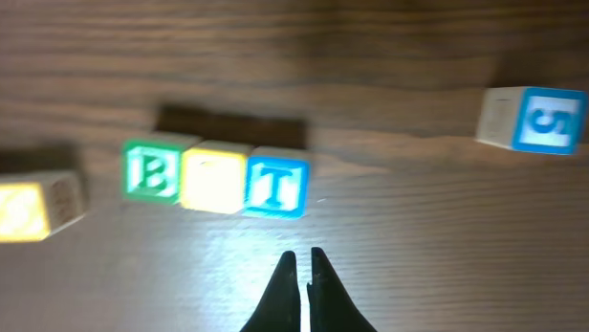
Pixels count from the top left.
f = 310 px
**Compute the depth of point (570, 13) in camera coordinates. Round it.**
16 centimetres

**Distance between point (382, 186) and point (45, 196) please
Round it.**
19 centimetres

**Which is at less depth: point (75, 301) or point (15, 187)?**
point (15, 187)

